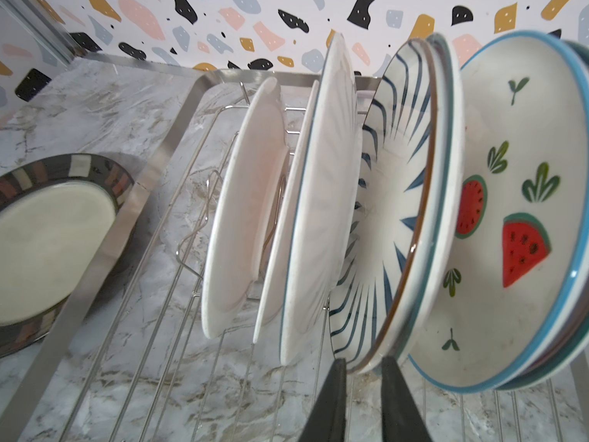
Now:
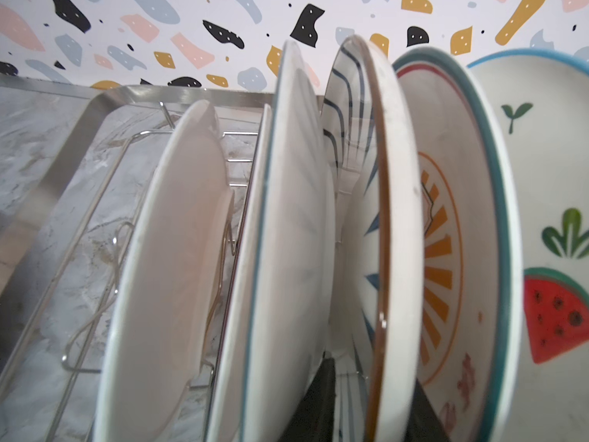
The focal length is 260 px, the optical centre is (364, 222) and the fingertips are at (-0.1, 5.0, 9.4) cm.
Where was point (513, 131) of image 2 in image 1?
[514, 103]
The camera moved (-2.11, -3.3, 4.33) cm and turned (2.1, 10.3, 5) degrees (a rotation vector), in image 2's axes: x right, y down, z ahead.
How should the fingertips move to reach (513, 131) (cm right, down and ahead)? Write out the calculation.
Match in image 1: (514, 103)
Lens distortion: small
Without the rotation = (514, 103) rotated by (-2.1, -10.3, -5) degrees = (446, 113)
Parallax in x = 446 - 513 = -67 px
Pixels from centre = 446 - 364 = 82 px
Depth = (focal length * move right - pixels from centre * move ahead) / parallax = (260 * (-2.11) - 82 * 4.33) / (-67) = (-548.6 - 355.06) / (-67) = -903.66 / (-67) = 13.5 cm
Right of the camera ~ 7.7 cm
Down from the camera ~ -4.4 cm
From the fingertips = (right, down, depth) - fingertips = (7.7, -4.4, 13.5) - (-0.1, 5.0, 9.4) = (7.8, -9.4, 4.1) cm
Would closing now pinch that exact spot? no
